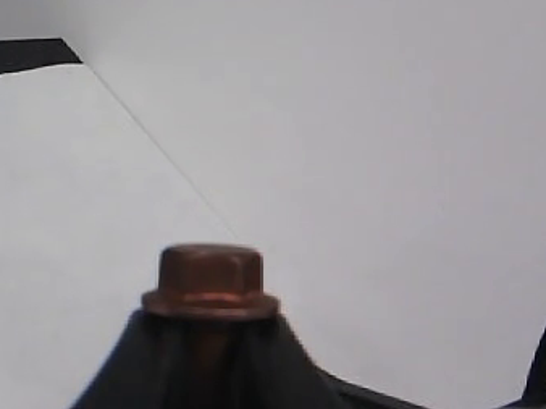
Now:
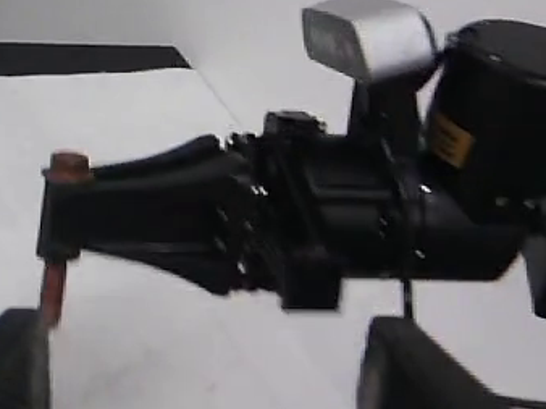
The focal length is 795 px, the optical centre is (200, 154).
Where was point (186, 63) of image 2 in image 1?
[76, 58]
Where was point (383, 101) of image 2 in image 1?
moved
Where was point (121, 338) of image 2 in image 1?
out of view
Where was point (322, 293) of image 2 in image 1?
moved
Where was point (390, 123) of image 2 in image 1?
moved
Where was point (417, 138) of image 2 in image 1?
moved
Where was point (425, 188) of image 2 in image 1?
moved
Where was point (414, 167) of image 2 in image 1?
moved
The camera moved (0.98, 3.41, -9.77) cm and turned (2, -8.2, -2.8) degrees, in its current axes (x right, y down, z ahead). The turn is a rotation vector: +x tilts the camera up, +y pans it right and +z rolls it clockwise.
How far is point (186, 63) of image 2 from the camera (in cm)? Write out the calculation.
Same point in image 1: (76, 58)
Lens distortion: small
Corrected for the turn = (76, 58) rotated by (-2, 8.2, 2.8) degrees = (195, 84)
Disparity in y = 84 - 63 = 21 px
Pixels from centre = 84 - 154 = -70 px
Depth = (focal length * move down - pixels from centre * move ahead) / disparity = (795 * 3.41 - (-70) * (-9.77)) / 21 = (2710.95 - 683.9) / 21 = 2027.05 / 21 = 96.5 cm
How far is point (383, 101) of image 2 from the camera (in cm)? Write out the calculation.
Same point in image 1: it moved, so can't triangulate
Estimated depth ≈ 30.4 cm
